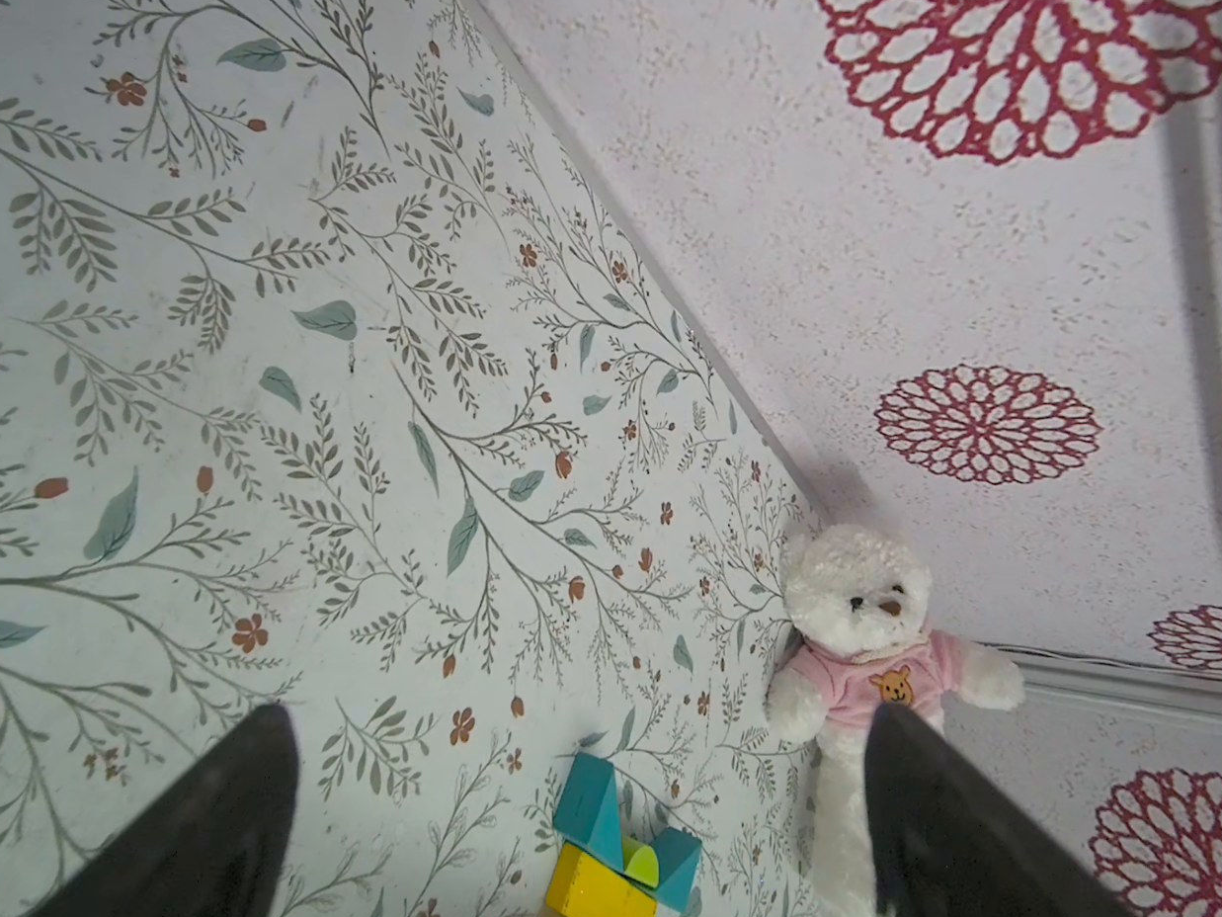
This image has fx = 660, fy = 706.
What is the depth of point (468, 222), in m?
0.402
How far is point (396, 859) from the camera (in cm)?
31.9
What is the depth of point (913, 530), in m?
0.752
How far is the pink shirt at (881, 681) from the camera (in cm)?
60.4
